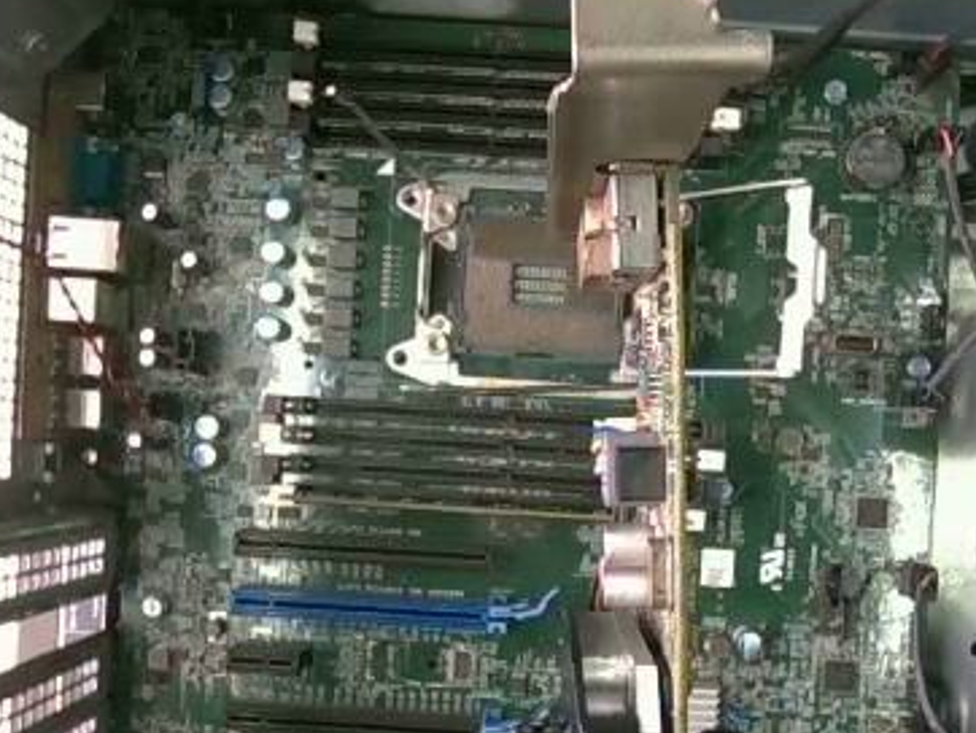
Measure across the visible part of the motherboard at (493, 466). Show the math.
True span ≈ 28.5 cm
Endpoints: (120, 457), (931, 477)
Span in pixels = √((931 - 120)² + (477 - 457)²) = 811 px
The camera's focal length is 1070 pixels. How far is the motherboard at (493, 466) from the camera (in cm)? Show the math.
Distance from the camera = focal length · true span / span in pixels = 1070 · 28.5 / 811 = 37.6 cm
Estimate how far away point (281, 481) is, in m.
0.369
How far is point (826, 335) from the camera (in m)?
0.371
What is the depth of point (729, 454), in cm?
37.2
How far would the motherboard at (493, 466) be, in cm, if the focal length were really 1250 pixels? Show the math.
Distance from the camera = focal length · true span / span in pixels = 1250 · 28.5 / 811 = 43.9 cm
